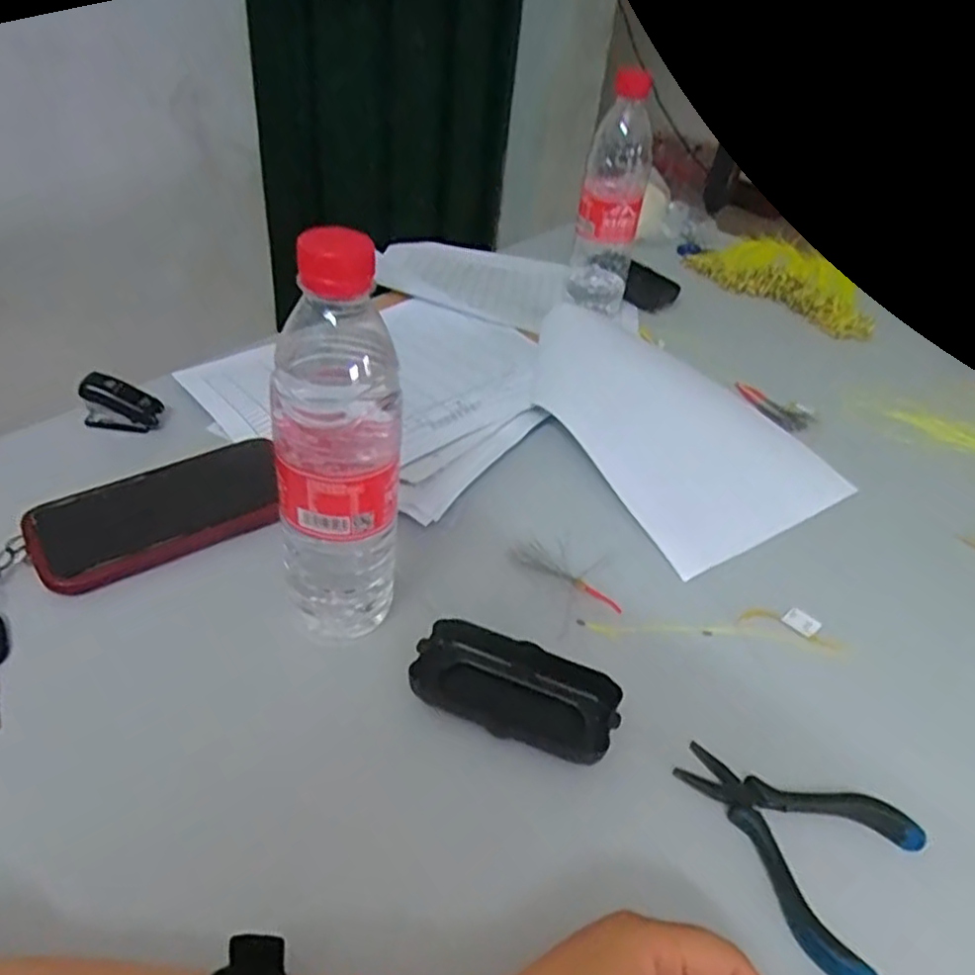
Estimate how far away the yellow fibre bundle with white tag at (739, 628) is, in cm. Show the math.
Edge pixels: (576, 621), (840, 642)
Actual span ≈ 16.8 cm
Apparent span = √((840 - 576)² + (642 - 621)²) = 265 px
Focal length ≈ 710 px
Depth = focal length · actual span / apparent span = 710 · 16.8 / 265 = 45.0 cm
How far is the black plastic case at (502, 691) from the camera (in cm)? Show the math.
Edge pixels: (417, 645), (615, 729)
Actual span ≈ 11.8 cm
Apparent span = √((615 - 417)² + (729 - 645)²) = 215 px
Depth = focal length · actual span / apparent span = 710 · 11.8 / 215 = 39.0 cm
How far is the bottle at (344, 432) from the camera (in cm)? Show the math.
Edge pixels: (334, 226), (334, 636)
Actual span ≈ 20.6 cm
Apparent span = 636 - 226 = 410 px
Depth = focal length · actual span / apparent span = 710 · 20.6 / 410 = 35.7 cm
